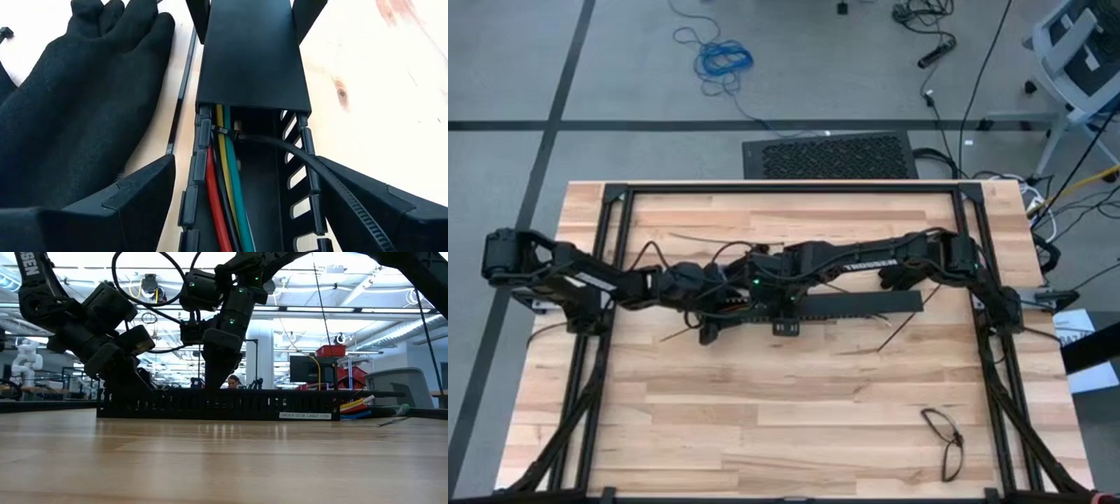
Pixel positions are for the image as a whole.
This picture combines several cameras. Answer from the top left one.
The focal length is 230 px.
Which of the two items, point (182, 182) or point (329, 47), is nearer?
point (182, 182)

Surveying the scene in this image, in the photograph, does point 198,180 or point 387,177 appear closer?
point 198,180

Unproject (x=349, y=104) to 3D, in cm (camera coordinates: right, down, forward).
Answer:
(9.2, -1.8, 16.8)

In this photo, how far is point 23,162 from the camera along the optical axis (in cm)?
10.6

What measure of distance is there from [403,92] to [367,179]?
0.473 feet

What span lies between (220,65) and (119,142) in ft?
0.220

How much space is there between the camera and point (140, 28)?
0.538 feet

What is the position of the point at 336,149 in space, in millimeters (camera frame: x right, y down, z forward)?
(71, 14, 145)

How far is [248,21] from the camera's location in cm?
13.1

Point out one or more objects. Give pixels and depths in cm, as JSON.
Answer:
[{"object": "black glove", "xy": [76, 105], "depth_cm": 12.8}, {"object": "black ziptie", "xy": [322, 168], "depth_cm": 9.0}]

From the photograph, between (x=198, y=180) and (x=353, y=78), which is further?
(x=353, y=78)

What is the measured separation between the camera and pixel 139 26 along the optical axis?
16.4 cm

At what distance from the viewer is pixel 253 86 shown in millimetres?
105

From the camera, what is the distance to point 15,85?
13.8 cm

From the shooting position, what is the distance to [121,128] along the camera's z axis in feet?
0.407

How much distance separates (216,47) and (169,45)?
0.069 meters

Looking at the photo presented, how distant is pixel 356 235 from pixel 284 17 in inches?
4.72

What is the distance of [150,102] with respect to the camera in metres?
0.139
